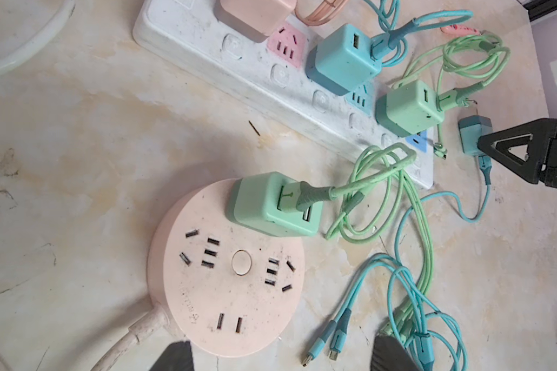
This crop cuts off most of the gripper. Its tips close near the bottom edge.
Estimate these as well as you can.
1. Along the line the hand is pointing, how far ahead of the fingertips does the white power strip at x=258, y=71 lie?
202 mm
2. Is the mint green plug at x=254, y=211 positioned less than 200 mm from the arm's fingertips? Write 1 for yes and 0 for no.
1
3. With respect to the gripper, is the white power strip at x=258, y=71 located on the left or on the right?
left
